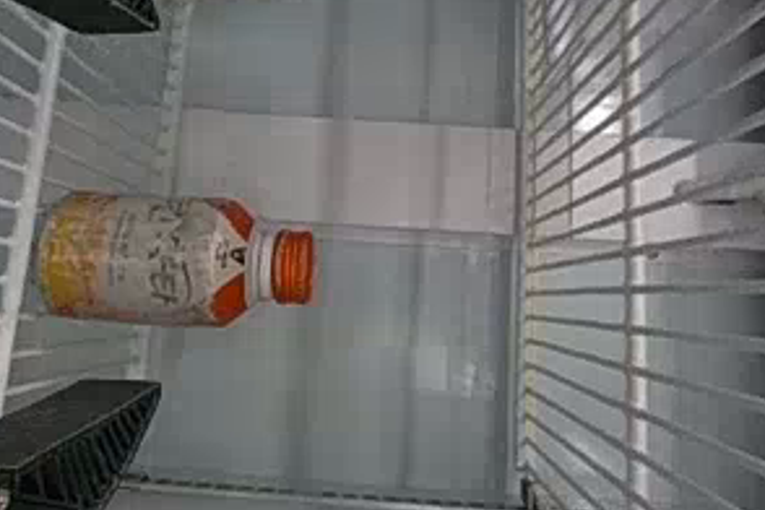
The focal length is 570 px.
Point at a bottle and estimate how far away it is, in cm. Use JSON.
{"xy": [170, 261], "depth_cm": 25.8}
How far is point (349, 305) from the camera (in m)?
0.427
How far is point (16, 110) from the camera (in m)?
0.416
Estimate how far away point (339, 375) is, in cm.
41.8
